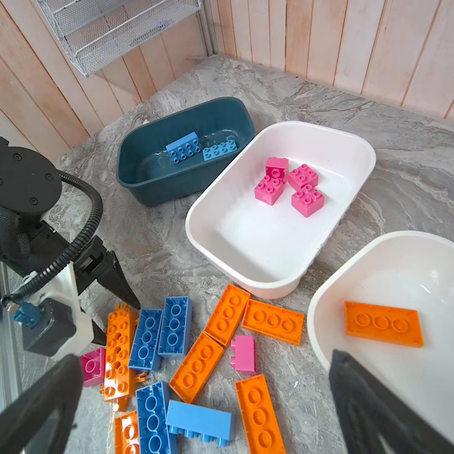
If you covered the half of the photo that doesn't show the orange lego at (383, 324), which half would stay visible, left or right? right
For someone opposite the camera, to bring the orange lego at (383, 324) closer to the orange brick at (191, 375), should I say move it to your left or right? right
